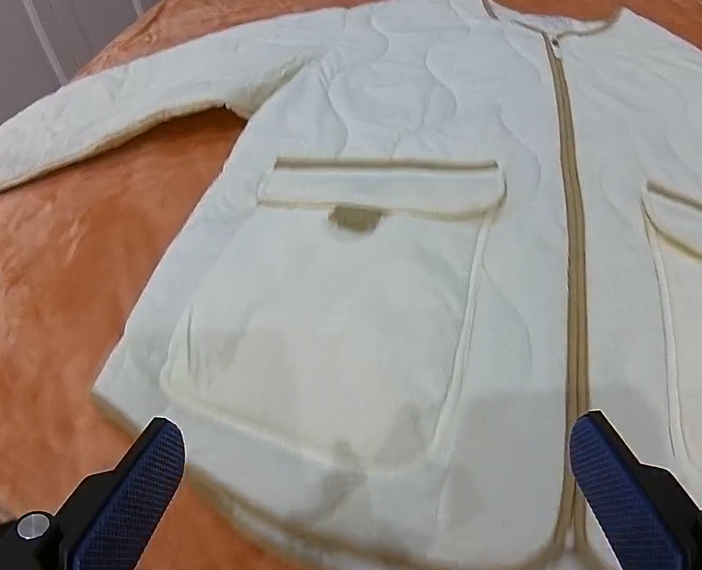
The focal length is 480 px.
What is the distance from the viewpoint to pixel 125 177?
0.378 meters

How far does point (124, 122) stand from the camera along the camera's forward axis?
385 mm

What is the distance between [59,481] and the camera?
0.742 ft

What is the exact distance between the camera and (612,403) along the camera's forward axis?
0.206 metres

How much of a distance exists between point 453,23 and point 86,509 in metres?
0.515

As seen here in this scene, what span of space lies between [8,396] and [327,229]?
244 millimetres

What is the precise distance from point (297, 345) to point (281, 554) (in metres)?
0.106

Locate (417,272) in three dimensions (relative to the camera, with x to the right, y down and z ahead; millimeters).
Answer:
(36, -7, 263)

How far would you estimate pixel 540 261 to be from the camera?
0.865ft

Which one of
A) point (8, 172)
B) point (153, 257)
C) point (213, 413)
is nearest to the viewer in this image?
point (213, 413)

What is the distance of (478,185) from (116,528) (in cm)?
28.3

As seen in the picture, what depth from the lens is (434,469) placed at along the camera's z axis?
7.88 inches

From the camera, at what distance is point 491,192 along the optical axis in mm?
299

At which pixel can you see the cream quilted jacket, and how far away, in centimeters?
(494,264), 26.5 centimeters

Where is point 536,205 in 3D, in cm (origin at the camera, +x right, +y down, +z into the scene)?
(11.8, -5.1, 29.1)

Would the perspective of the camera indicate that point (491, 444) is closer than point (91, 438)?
Yes

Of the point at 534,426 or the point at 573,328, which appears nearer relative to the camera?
the point at 534,426

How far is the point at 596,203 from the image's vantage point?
0.947 ft
